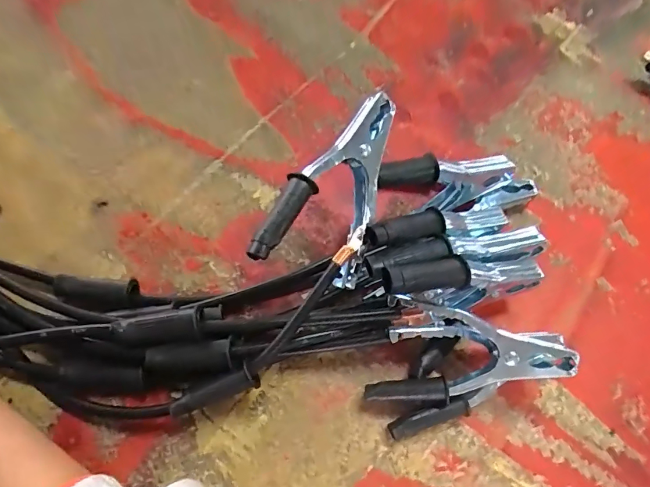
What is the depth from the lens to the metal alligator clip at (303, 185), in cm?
29.7
